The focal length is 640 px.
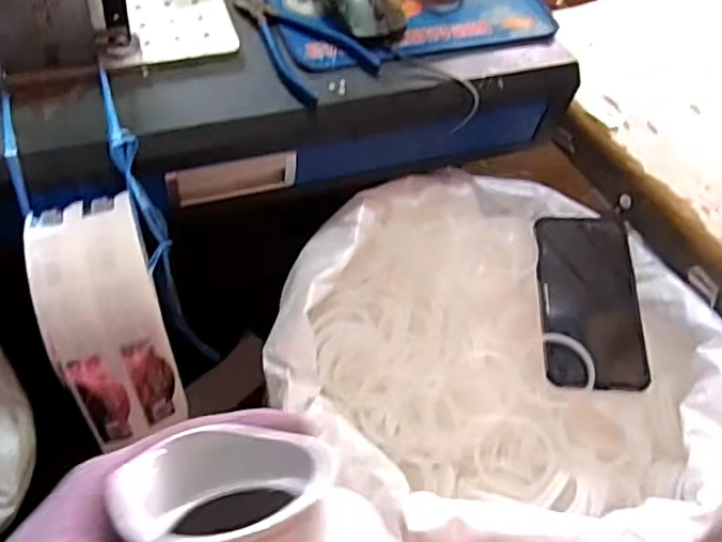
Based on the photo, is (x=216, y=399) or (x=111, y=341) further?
(x=216, y=399)

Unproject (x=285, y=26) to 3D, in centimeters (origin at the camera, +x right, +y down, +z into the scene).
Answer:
(-6.6, -21.4, 54.2)

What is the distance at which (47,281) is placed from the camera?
1.316 feet

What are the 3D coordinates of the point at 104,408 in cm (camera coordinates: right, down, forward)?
(-18.3, 9.7, 45.2)

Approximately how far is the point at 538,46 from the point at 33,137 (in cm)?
43.6

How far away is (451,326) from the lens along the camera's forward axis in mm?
608

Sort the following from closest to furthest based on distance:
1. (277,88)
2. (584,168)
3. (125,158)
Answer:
(125,158) < (277,88) < (584,168)

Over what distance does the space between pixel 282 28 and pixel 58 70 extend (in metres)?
0.19

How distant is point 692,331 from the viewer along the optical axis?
1.874 ft

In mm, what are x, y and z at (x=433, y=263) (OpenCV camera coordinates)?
(67, -8, 612)

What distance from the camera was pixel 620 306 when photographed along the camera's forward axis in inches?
23.12

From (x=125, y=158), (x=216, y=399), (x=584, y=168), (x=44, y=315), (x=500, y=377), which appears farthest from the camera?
(x=216, y=399)

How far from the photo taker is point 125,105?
47.1cm

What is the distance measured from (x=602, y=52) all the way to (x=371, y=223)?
0.34 m

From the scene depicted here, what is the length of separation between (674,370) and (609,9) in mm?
438

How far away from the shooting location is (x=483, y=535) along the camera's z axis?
18.96 inches

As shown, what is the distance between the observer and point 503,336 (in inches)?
23.62

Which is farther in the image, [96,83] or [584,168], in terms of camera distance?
[584,168]

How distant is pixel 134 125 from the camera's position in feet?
1.51

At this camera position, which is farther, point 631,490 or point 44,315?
point 631,490

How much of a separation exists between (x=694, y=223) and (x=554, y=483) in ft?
0.85

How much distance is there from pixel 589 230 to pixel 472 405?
19.4cm

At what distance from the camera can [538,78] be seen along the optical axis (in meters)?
0.57
